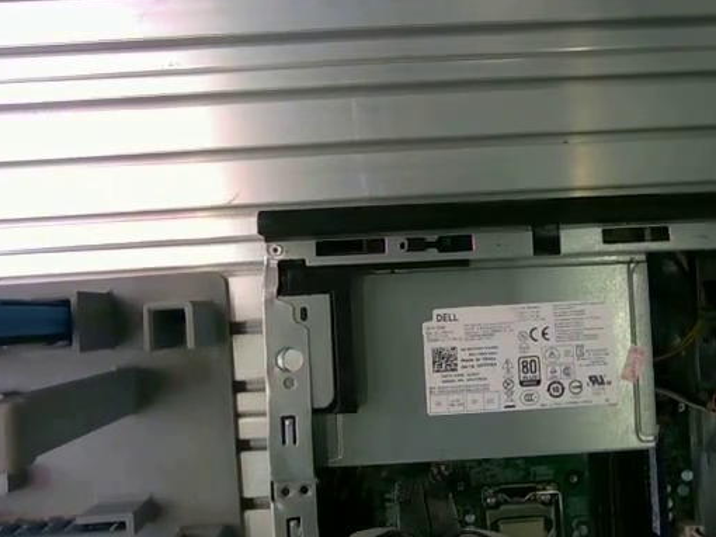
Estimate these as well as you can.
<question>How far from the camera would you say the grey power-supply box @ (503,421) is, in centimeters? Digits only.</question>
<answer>21.8</answer>
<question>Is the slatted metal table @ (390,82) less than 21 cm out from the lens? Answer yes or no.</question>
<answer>no</answer>
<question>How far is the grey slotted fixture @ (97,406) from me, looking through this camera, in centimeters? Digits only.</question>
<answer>32.2</answer>
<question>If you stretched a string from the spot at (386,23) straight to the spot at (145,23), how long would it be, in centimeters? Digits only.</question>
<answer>16.7</answer>
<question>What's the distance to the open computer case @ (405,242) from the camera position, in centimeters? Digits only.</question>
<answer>21.4</answer>
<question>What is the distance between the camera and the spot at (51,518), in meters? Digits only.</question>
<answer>0.368</answer>
